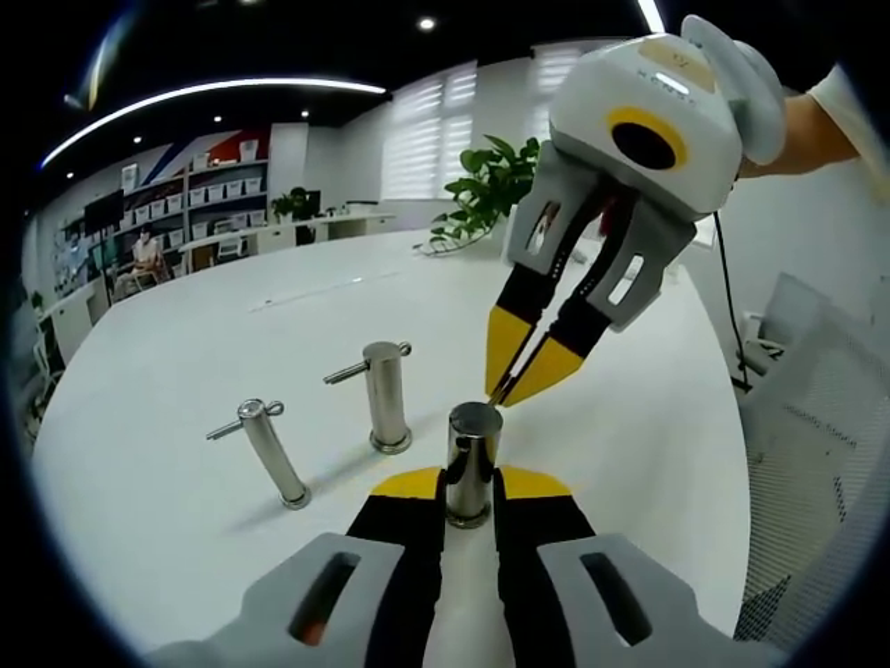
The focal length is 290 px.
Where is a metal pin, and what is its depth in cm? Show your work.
Pixel: (474, 420)
Edge pixels: (447, 463), (495, 467)
Apparent size = √((495 − 447)² + (467 − 463)²) = 48 px
Actual size ≈ 1.8 cm
Depth = focal length × actual size / apparent size = 290 × 1.8 / 48 = 10.9 cm
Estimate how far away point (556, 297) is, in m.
0.475
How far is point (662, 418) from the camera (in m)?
0.198
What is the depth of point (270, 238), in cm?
225.3
